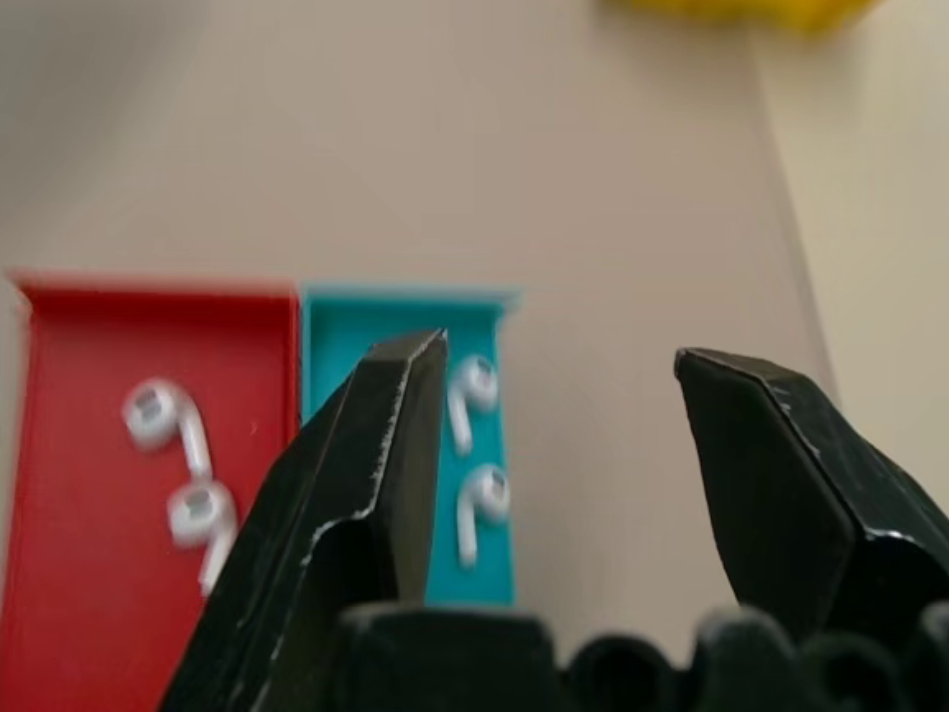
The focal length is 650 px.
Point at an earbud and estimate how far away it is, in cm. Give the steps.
Position in the image: (484, 497)
Edges: (458, 516), (507, 516)
Size in the image = 507 - 458 = 49 px
True size: about 1.6 cm
Distance from the camera = focal length * true size / size in the image = 650 * 1.6 / 49 = 21.2 cm
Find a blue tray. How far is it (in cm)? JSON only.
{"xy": [334, 346], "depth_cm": 20.1}
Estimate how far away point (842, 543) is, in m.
0.062
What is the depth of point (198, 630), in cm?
5.6
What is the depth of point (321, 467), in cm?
6.4
